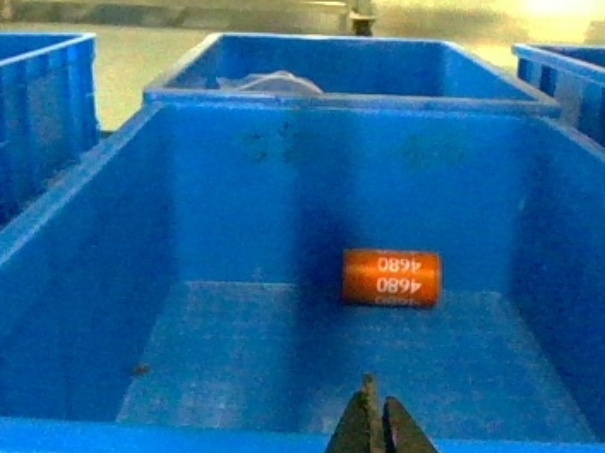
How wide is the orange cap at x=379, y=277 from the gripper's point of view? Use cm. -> 4.3 centimeters
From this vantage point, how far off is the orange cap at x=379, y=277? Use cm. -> 54.8 centimeters
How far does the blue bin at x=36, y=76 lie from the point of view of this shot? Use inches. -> 30.7 inches
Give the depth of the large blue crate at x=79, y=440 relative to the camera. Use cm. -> 16.1 centimeters
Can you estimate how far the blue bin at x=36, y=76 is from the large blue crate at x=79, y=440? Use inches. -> 27.8 inches
